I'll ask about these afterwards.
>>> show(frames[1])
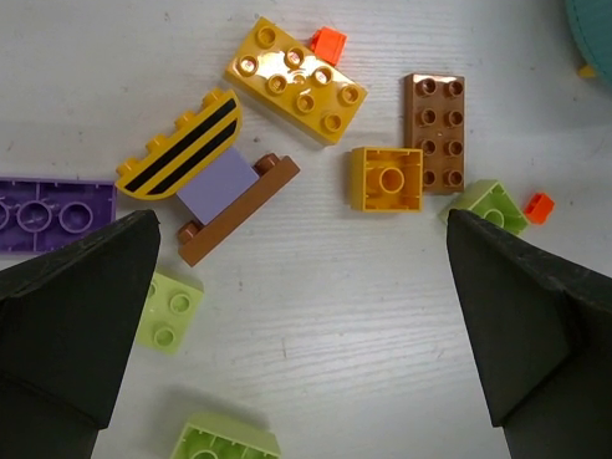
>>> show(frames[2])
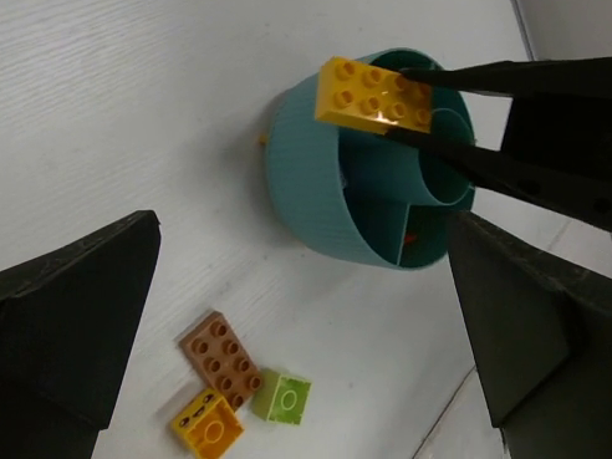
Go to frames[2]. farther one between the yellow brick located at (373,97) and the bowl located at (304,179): The bowl
